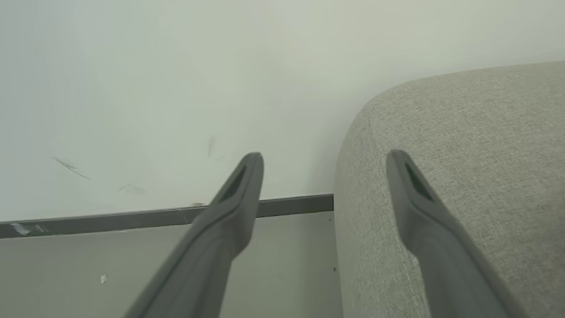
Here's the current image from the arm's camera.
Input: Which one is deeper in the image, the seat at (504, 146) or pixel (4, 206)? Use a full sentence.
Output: From the camera's viewpoint, the farther of pixel (4, 206) and the seat at (504, 146) is pixel (4, 206).
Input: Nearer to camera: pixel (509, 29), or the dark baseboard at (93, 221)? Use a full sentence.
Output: Of the two, pixel (509, 29) and the dark baseboard at (93, 221), the one nearest the camera is pixel (509, 29).
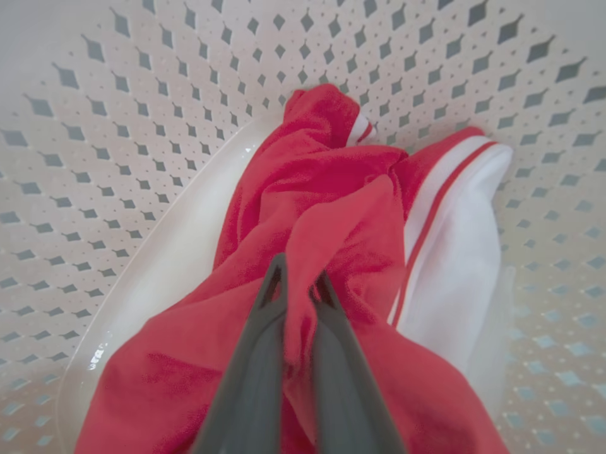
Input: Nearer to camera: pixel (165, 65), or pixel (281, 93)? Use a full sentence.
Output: Of the two, pixel (165, 65) and pixel (281, 93), the one nearest the camera is pixel (165, 65).
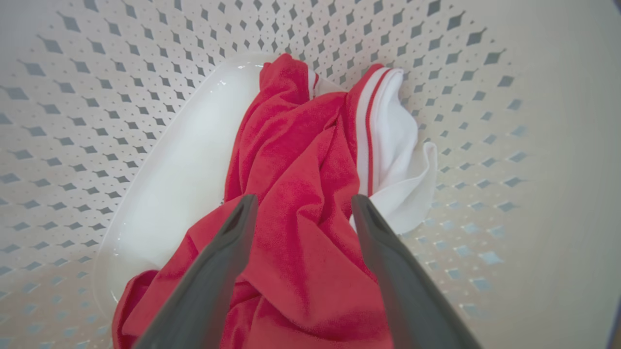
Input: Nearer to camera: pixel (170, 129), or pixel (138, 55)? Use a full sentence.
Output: Of the two, pixel (170, 129) and pixel (138, 55), the one nearest the camera is pixel (138, 55).
